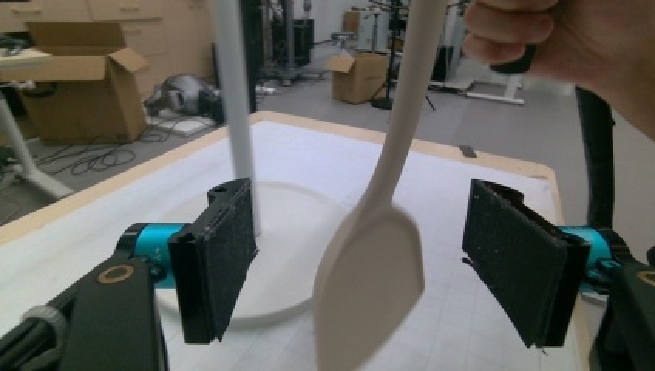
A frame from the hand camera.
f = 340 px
1. Is the camera closer to the spot at pixel (67,129) than to the blade at pixel (371,271)? True or false?
False.
2. For the log: distance between the blade at pixel (371,271) and the spot at pixel (70,101)? No need to be exact. Spell it out.
Ninety-three inches.
3. Which is the more faraway one, the spot at pixel (223,263) or the spot at pixel (198,79)?
The spot at pixel (198,79).
